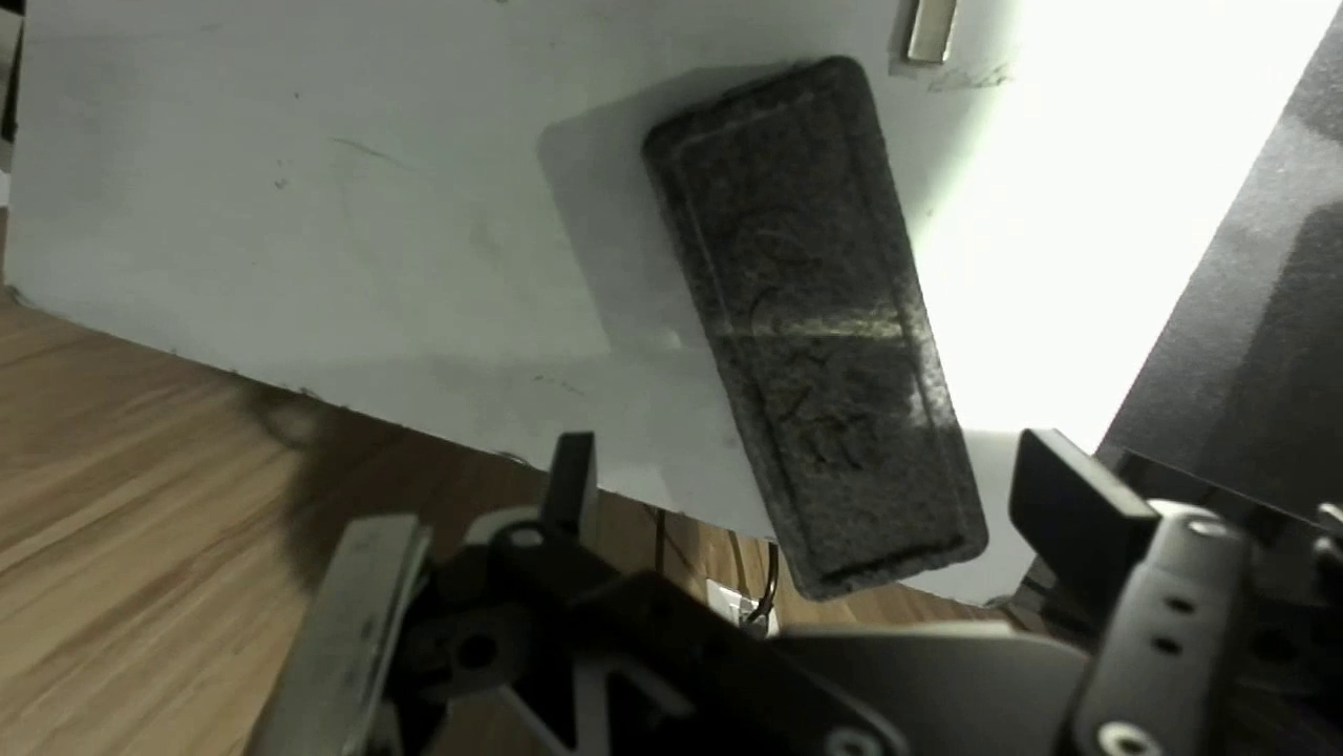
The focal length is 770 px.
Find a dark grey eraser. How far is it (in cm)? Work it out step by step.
Location: (809, 316)
Endpoints: (745, 84), (891, 581)
Apparent size = √((891 - 745)² + (581 - 84)²) = 518 px
Real size ≈ 13.5 cm
Depth = focal length × real size / apparent size = 770 × 13.5 / 518 = 20.1 cm
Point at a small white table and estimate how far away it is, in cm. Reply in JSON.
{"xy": [345, 230], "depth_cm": 20.9}
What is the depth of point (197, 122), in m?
0.203
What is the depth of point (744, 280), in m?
0.195
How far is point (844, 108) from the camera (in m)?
0.185
